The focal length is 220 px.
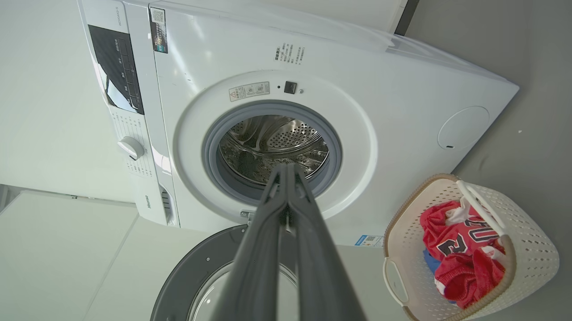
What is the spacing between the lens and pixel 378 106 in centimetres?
43.7

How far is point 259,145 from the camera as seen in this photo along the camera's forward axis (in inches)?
37.00

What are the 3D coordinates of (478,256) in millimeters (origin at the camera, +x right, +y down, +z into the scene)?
(349, 177, 383)

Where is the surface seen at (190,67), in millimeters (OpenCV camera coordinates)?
(-164, -161, 389)

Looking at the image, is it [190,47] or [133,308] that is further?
[133,308]

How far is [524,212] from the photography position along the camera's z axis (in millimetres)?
386

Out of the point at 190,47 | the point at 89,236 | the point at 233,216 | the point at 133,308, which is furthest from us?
the point at 89,236

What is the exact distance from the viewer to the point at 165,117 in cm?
45.7

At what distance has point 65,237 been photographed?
1.34m

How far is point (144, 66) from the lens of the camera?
0.39 meters

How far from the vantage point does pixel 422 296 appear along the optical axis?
1.663ft

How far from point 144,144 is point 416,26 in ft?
3.23

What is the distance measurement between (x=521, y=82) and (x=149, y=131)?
0.80 metres

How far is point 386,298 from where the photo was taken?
30.73 inches

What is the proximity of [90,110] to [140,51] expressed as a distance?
111.5 centimetres

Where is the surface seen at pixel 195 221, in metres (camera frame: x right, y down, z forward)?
(-0.269, 0.195, 0.679)

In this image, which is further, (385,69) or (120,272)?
(120,272)

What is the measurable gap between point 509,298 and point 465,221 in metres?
0.14

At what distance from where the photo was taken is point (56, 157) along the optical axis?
137.4cm

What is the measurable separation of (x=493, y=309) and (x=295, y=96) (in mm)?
530

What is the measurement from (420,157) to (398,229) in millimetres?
202

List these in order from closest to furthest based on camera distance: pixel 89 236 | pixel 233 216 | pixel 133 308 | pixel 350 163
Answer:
1. pixel 350 163
2. pixel 233 216
3. pixel 133 308
4. pixel 89 236
